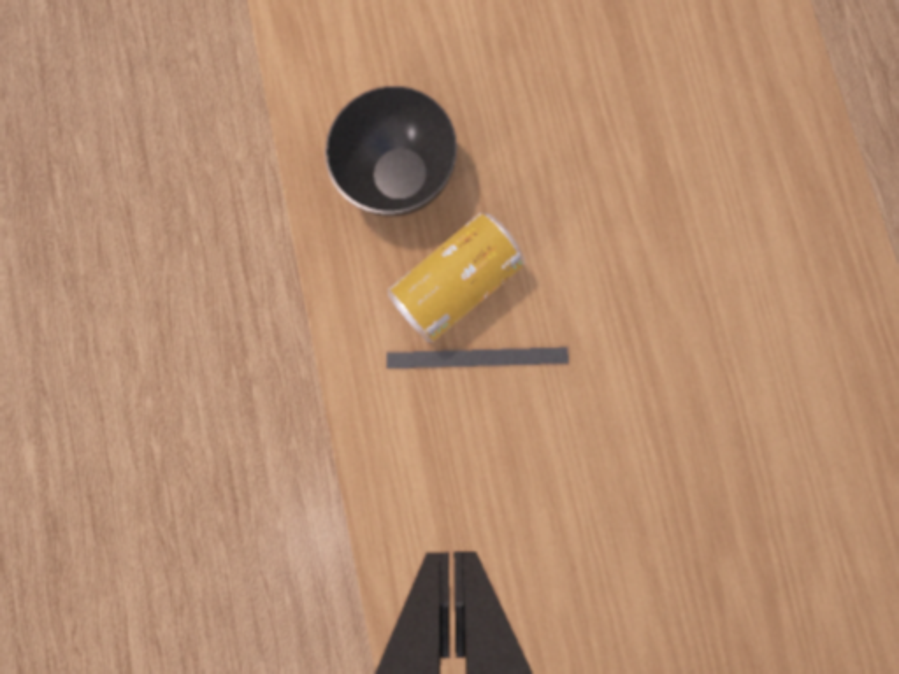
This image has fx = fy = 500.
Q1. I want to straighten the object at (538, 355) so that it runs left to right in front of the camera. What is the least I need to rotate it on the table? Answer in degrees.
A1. 1

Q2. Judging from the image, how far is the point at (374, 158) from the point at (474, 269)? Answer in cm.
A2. 18

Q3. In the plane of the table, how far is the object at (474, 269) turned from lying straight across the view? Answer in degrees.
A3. 40

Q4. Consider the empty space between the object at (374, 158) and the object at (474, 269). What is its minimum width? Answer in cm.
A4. 4

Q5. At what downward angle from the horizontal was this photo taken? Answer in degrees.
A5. 83

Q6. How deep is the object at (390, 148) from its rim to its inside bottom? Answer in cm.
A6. 6

